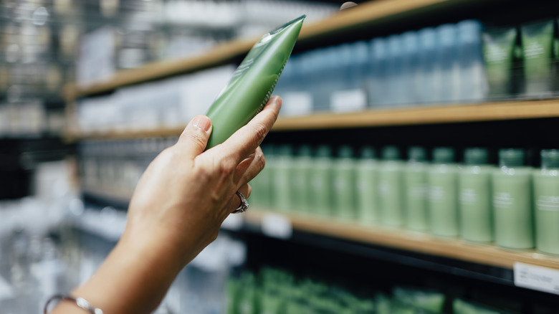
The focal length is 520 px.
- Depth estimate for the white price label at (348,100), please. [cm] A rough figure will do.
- 75 centimeters
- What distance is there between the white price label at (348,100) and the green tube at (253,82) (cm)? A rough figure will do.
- 36 centimeters
